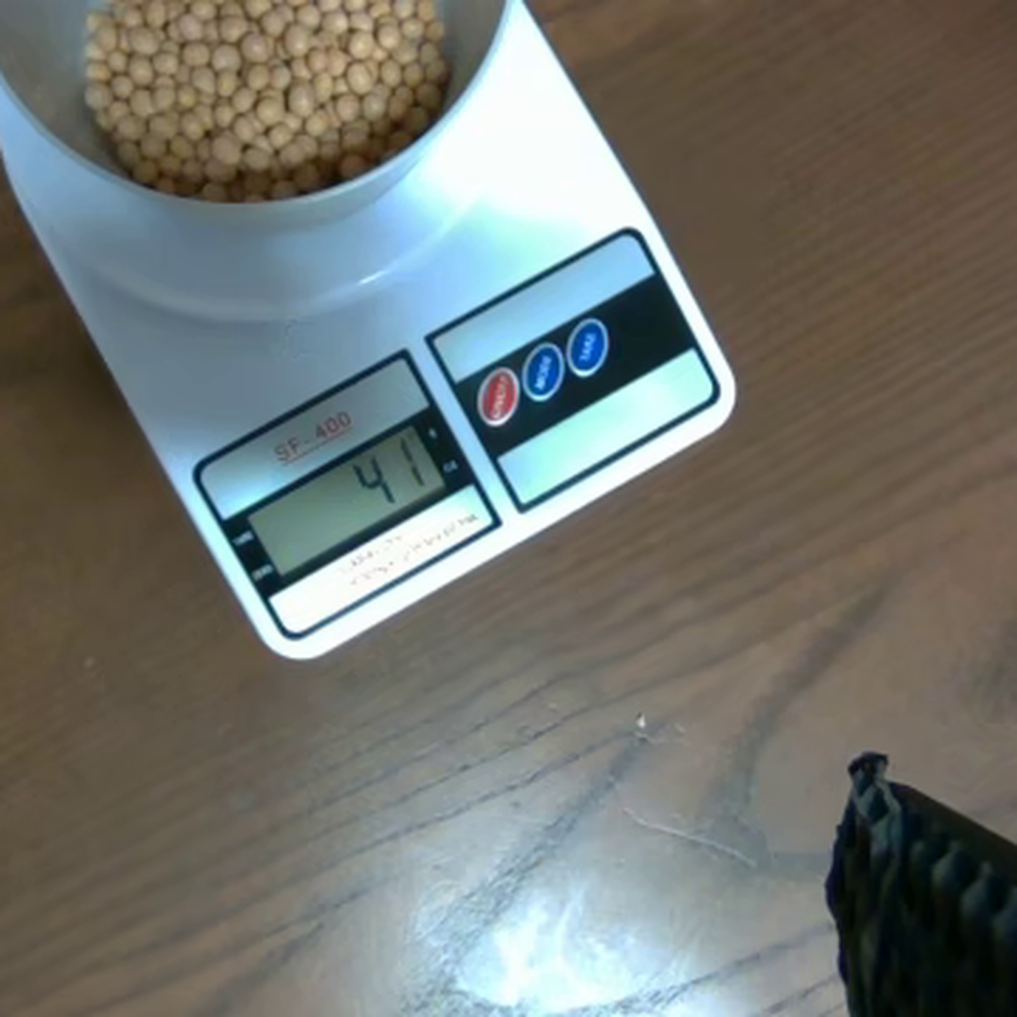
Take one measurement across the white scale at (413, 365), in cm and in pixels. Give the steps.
True span: about 15.0 cm
Opposite edges: (103, 352), (577, 93)
Apparent span = sqrt((577 - 103)^2 + (352 - 93)^2) = 540 px
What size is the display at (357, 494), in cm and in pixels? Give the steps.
True span: about 5.1 cm
Opposite edges: (263, 547), (428, 455)
Apparent span = sqrt((428 - 263)^2 + (547 - 455)^2) = 189 px
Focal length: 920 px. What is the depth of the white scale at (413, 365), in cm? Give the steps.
Depth = focal length * true span / apparent span = 920 * 15.0 / 540 = 25.6 cm
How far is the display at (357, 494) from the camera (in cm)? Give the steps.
Depth = focal length * true span / apparent span = 920 * 5.1 / 189 = 24.8 cm
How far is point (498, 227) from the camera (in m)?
0.25
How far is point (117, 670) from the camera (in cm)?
26.3
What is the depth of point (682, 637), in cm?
26.8
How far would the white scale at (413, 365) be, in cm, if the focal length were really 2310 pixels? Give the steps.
Depth = focal length * true span / apparent span = 2310 * 15.0 / 540 = 64.2 cm
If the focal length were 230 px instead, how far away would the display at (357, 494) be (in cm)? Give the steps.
Depth = focal length * true span / apparent span = 230 * 5.1 / 189 = 6.2 cm
